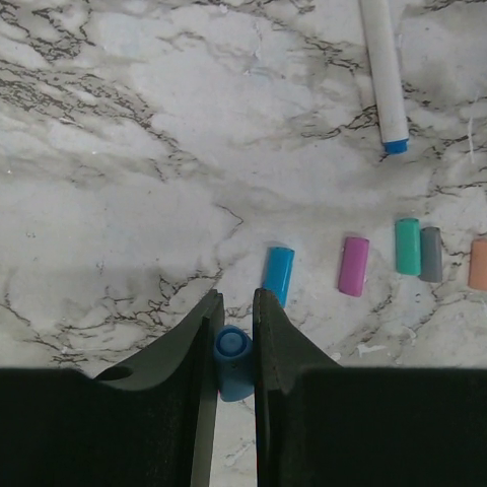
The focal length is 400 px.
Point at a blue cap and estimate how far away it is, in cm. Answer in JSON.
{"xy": [280, 258], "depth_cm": 19.9}
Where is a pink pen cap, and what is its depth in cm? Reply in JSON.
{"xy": [357, 248], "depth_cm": 21.0}
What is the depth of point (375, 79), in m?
0.19
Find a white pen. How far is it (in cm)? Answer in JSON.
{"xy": [377, 20], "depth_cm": 18.5}
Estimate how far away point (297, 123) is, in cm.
19.2
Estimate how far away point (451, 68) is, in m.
0.21
